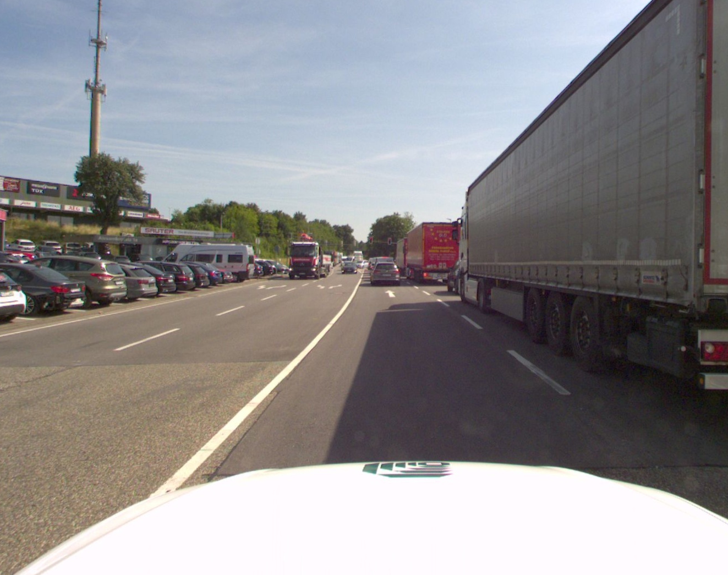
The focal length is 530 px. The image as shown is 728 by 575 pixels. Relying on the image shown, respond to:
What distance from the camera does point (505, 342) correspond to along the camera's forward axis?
9767 millimetres

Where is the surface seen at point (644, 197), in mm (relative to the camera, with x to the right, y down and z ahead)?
(2811, -888, 5102)

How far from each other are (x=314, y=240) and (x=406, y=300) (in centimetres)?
2733

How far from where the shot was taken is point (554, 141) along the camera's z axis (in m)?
8.06

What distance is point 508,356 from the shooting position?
840cm

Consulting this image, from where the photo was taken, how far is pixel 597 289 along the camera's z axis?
6.37 meters

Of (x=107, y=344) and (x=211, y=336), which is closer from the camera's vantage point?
(x=107, y=344)

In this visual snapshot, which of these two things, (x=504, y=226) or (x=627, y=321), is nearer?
(x=627, y=321)

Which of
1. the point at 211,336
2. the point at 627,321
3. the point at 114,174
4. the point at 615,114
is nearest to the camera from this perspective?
the point at 615,114

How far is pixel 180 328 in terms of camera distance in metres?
13.3

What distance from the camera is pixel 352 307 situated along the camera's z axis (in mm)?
18040

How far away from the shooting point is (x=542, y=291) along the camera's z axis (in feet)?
29.6

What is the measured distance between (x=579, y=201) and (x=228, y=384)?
516 cm

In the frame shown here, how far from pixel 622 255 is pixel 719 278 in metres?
1.45

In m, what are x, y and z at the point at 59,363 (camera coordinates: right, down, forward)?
(-4.93, 1.21, 9.20)

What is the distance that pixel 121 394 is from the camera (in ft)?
22.0

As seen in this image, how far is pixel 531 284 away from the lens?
965 centimetres

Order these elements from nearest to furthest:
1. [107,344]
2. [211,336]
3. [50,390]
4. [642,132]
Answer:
[642,132] < [50,390] < [107,344] < [211,336]

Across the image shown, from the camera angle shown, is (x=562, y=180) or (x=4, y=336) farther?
(x=4, y=336)

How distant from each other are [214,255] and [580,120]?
34.6 metres

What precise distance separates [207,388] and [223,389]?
0.23 meters

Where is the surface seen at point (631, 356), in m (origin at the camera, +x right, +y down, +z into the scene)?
(3.02, 0.75, 5.82)

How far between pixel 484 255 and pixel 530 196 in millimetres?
4633
